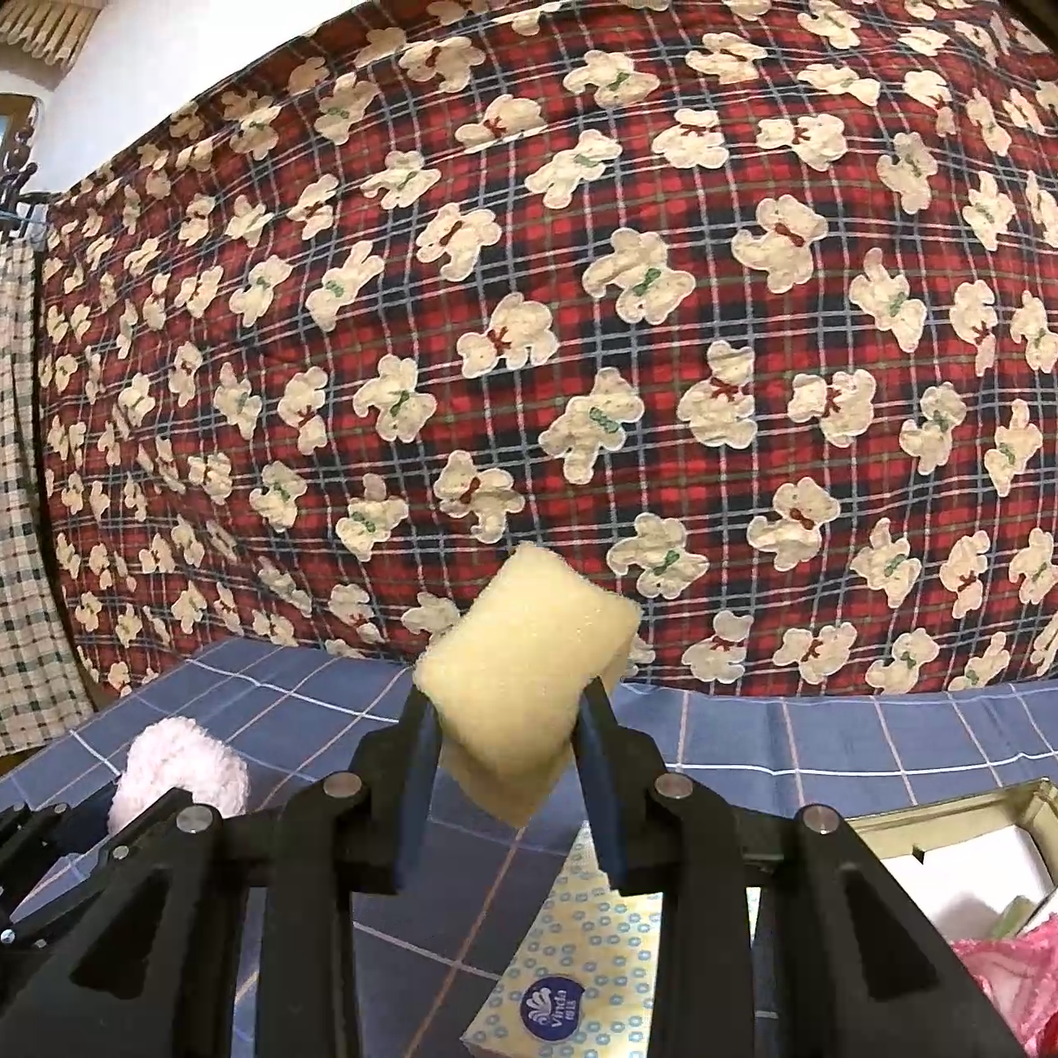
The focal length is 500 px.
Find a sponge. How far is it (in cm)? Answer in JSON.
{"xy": [504, 681], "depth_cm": 11.2}
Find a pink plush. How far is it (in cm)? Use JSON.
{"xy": [173, 751], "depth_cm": 16.7}
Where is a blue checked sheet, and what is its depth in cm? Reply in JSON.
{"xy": [436, 946], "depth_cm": 19.4}
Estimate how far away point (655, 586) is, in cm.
37.4
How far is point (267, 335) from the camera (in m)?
0.393
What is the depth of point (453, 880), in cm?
23.7
